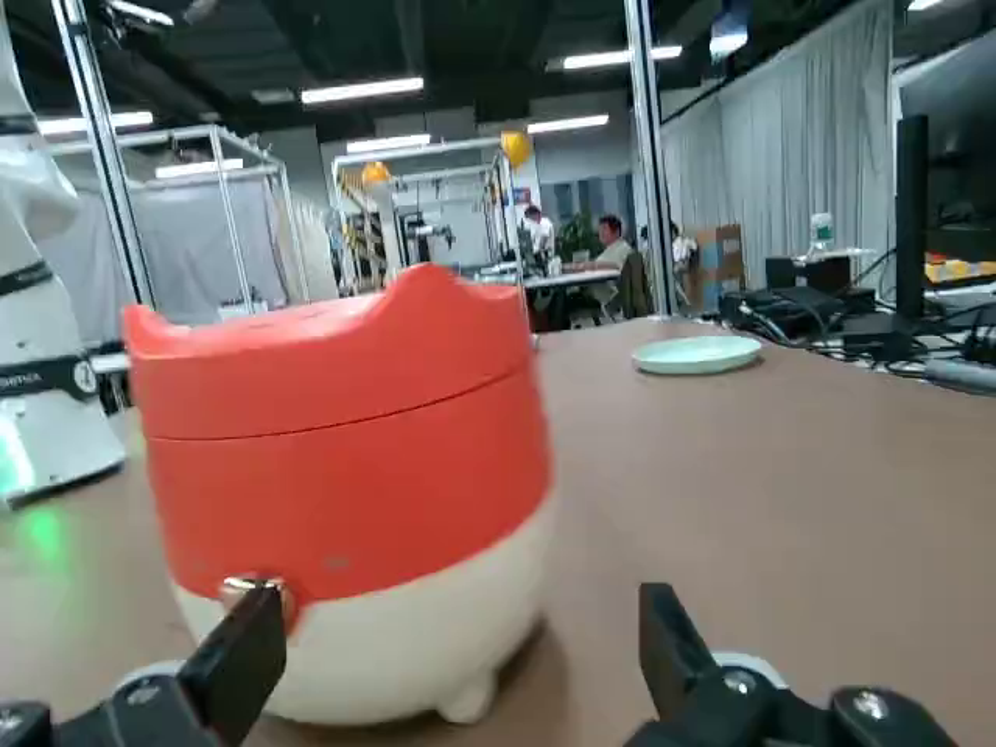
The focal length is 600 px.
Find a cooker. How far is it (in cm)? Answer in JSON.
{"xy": [352, 514], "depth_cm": 20.0}
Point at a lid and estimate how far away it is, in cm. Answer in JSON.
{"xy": [326, 358], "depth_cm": 19.0}
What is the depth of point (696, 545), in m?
0.38
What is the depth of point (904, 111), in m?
1.09
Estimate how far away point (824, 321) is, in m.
0.95
